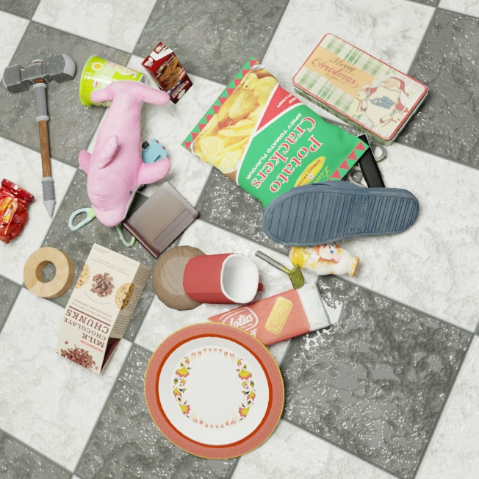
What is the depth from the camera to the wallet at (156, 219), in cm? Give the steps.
Edge pixels: (184, 197), (139, 242)
Physical size across the line of sight ≈ 11.5 cm
Apparent size = √((184 − 139)² + (242 − 197)²) = 64 px
Focal length ≈ 670 px
Distance = focal length × physical size / apparent size = 670 × 11.5 / 64 = 120.4 cm
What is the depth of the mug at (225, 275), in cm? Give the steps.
Edge pixels: (182, 277), (259, 279)
Physical size across the line of sight ≈ 12.9 cm
Apparent size = √((259 − 182)² + (279 − 277)²) = 77 px
Distance = focal length × physical size / apparent size = 670 × 12.9 / 77 = 112.2 cm
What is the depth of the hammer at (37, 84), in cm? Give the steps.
Edge pixels: (5, 68), (53, 213)
Physical size across the line of sight ≈ 30.0 cm
Apparent size = √((53 − 5)² + (213 − 68)²) = 153 px
Distance = focal length × physical size / apparent size = 670 × 30.0 / 153 = 131.4 cm
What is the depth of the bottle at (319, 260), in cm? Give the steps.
Edge pixels: (289, 258), (359, 260)
Physical size across the line of sight ≈ 11.4 cm
Apparent size = √((359 − 289)² + (260 − 258)²) = 70 px
Distance = focal length × physical size / apparent size = 670 × 11.4 / 70 = 109.1 cm
